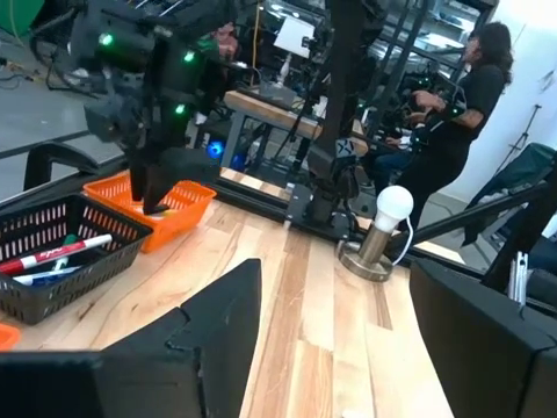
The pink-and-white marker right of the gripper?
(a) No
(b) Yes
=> a
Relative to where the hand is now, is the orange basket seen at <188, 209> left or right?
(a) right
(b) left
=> b
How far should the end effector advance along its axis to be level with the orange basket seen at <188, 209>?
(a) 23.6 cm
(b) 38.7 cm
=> b
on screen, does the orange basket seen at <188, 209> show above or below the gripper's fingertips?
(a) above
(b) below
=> a
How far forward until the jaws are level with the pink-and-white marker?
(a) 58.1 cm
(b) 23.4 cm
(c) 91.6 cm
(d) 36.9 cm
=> b
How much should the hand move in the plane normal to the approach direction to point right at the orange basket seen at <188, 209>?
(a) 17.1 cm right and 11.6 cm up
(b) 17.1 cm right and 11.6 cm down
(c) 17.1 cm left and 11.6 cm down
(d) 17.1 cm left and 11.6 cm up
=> c
